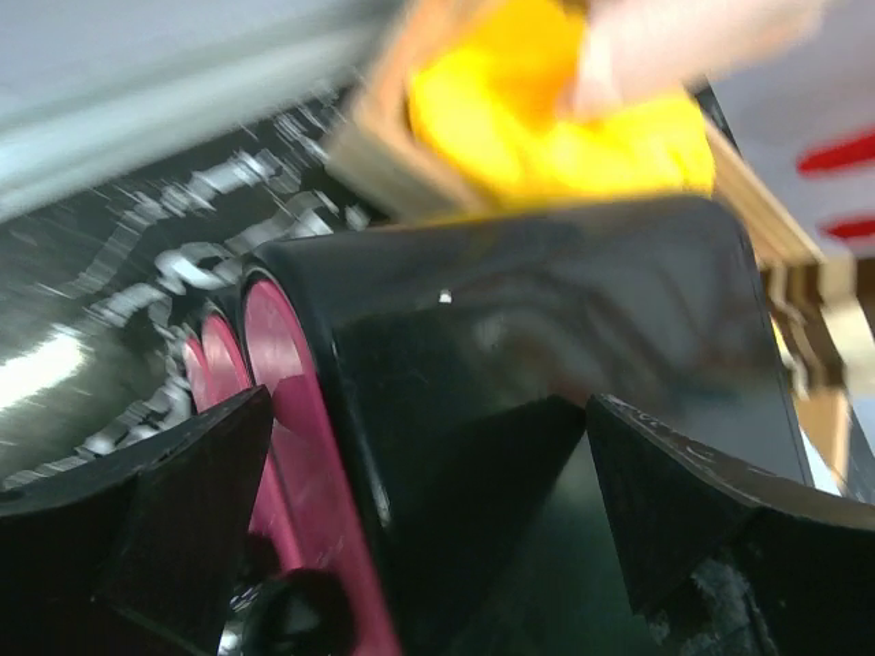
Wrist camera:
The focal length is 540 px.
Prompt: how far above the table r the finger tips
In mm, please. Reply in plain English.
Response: The fingertips are 160 millimetres off the table.

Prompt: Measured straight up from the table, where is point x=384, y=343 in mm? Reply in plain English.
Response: Relative to the table, the height of point x=384, y=343 is 183 millimetres.

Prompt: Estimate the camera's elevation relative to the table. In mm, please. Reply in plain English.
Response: The lens's height over the table is 291 millimetres.

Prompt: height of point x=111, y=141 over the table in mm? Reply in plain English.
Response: Point x=111, y=141 is 0 millimetres above the table.

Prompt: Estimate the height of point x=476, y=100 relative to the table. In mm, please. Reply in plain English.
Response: Relative to the table, the height of point x=476, y=100 is 92 millimetres.

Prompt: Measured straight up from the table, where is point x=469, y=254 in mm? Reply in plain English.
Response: Relative to the table, the height of point x=469, y=254 is 181 millimetres.

